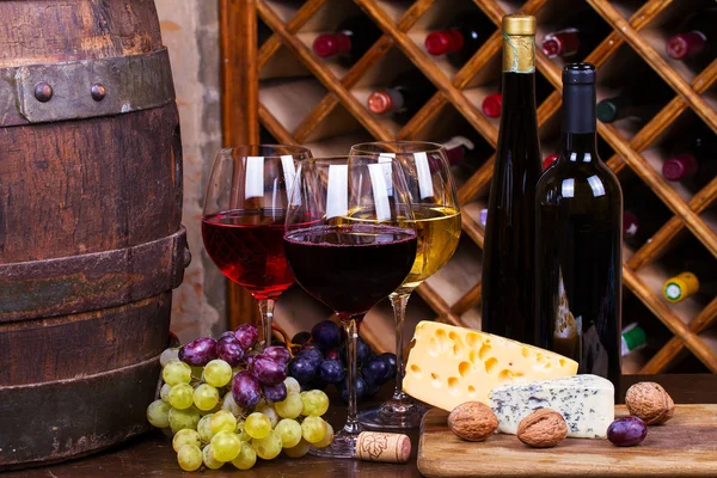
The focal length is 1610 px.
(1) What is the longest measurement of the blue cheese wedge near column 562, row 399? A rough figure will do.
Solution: 0.1 metres
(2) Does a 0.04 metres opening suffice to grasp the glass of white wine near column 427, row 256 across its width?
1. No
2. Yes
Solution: 1
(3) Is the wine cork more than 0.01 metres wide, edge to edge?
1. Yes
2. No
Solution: 1
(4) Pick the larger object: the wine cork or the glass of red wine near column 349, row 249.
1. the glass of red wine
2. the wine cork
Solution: 1
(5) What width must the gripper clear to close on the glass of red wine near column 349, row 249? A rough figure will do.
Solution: 0.1 metres
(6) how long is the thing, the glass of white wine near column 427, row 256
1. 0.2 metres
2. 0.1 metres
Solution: 1
